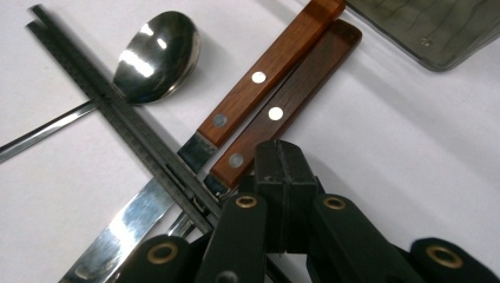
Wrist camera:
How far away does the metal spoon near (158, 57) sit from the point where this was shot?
Roughly 111 millimeters.

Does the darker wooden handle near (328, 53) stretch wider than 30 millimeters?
no

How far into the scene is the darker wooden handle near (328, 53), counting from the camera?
Looks like 119 millimeters.

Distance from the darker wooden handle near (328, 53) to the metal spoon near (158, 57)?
77 millimeters

